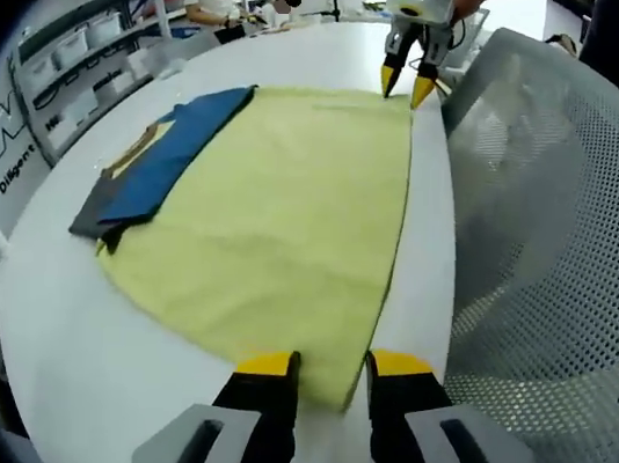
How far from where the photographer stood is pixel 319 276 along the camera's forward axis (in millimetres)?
148

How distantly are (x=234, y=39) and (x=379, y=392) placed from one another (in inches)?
73.21

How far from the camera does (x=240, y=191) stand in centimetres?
20.5

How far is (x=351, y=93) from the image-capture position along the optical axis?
0.317 meters

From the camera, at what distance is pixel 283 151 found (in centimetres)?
23.5

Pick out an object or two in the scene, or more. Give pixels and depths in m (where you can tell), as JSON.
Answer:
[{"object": "white table", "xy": [64, 346]}, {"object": "yellow template sheet", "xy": [272, 219], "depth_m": 0.181}, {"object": "garment", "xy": [162, 161], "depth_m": 0.257}]

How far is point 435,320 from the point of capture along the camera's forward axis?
0.122m

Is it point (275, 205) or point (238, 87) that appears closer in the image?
point (275, 205)

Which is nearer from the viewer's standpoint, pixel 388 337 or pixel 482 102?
pixel 388 337

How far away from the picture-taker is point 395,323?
125 millimetres

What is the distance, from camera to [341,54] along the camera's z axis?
50.3 centimetres

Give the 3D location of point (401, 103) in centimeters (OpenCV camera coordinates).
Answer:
(12.1, -17.7, 28.7)

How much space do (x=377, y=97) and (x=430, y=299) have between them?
11.34 inches

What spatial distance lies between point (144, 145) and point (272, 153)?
24.9 cm

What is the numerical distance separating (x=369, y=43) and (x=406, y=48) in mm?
536

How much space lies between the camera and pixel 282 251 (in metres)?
0.163

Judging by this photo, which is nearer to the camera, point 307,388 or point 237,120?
point 307,388

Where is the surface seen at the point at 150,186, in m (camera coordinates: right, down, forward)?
(-0.176, -0.050, 0.227)
